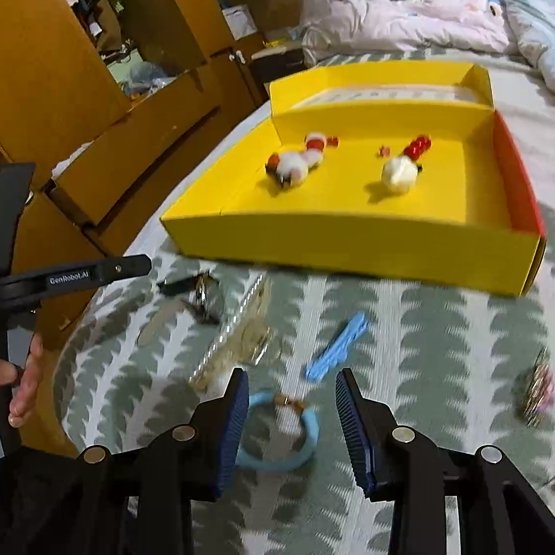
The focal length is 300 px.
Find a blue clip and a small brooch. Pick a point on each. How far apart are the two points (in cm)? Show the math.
Blue clip: pixel (338, 346), depth ≈ 20.3 cm
Small brooch: pixel (537, 393), depth ≈ 13.3 cm
Difference across the image ≈ 12.1 cm
Depth difference = 20.3 - 13.3 = 7.0 cm
Total distance = √(difference across the image² + depth difference²) = √(12.1² + 7.0²) = 14.0 cm
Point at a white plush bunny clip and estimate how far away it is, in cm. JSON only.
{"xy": [291, 165], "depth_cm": 31.3}
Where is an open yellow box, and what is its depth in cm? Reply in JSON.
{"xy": [343, 246], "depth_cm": 21.1}
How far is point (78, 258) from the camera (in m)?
0.93
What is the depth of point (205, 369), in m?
0.22
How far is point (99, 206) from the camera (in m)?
0.79
